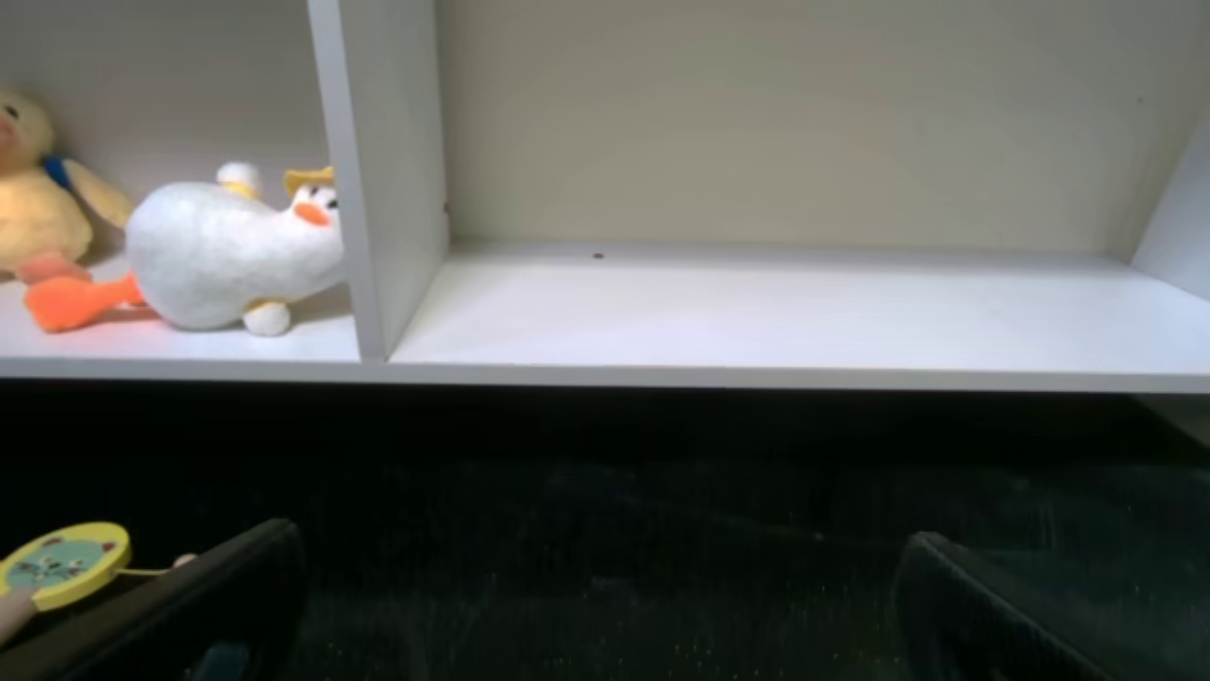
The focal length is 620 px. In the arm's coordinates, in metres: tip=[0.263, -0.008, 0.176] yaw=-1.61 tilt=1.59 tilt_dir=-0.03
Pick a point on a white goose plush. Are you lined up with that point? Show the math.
White goose plush: pixel (229, 256)
Where the gripper would land if lowered vertically: below the image
Gap right in the image ≈ -0.199 m
Gap up in the image ≈ 0.227 m
Image right, in the arm's axes = (cos(yaw), sin(yaw)) = (cos(-1.61), sin(-1.61)) = (-0.039, -0.999)
Image up, in the arm's axes = (-sin(yaw), cos(yaw)) = (0.999, -0.039)
Move = gap right × image right + gap up × image up = -0.199 × (-0.039, -0.999) + 0.227 × (0.999, -0.039) = (0.235, 0.190) m
Goal = tip + move = (0.263, -0.008) + (0.235, 0.190) = (0.498, 0.182) m
Distance to move = √(0.235² + 0.190²) = 0.302 m
Lined up (within 0.02 m)? 0.302 ≥ 0.02, so no
